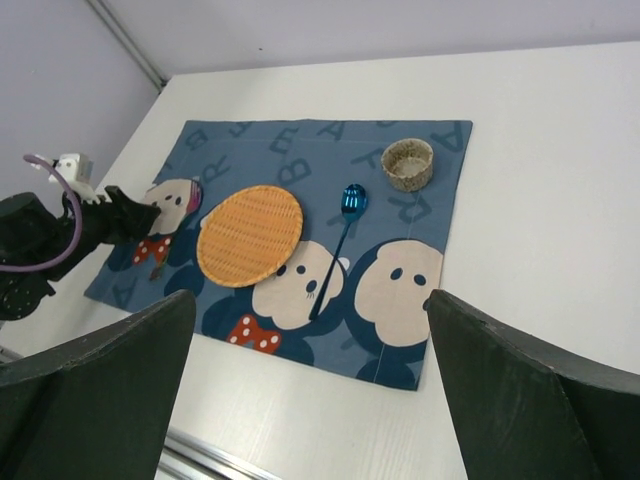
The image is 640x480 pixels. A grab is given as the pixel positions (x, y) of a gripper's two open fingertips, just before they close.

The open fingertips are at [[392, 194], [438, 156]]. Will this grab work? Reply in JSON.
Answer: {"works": true}

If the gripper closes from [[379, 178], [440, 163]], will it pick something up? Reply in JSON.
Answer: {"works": true}

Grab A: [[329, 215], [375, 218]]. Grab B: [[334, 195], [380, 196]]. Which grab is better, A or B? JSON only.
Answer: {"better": "B", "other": "slips"}

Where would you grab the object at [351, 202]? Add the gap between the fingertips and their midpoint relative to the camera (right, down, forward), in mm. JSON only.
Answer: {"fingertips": [[338, 201], [372, 205]], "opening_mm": 55, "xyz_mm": [52, -58, 576]}

